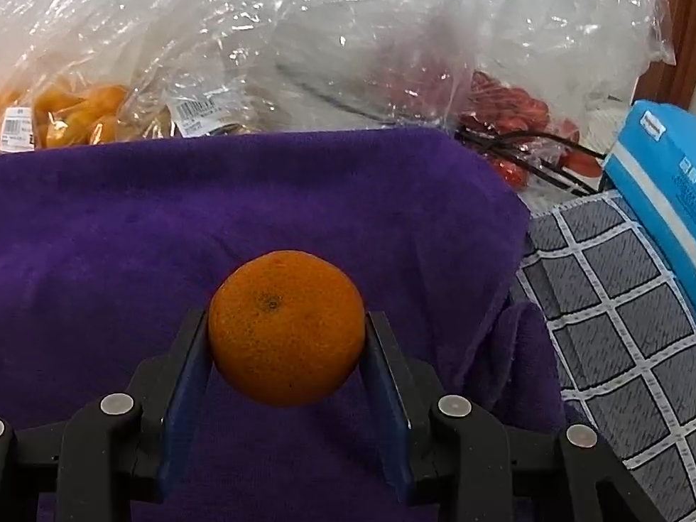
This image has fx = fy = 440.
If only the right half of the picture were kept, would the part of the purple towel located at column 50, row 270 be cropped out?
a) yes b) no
a)

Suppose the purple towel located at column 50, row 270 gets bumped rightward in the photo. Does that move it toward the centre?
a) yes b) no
a)

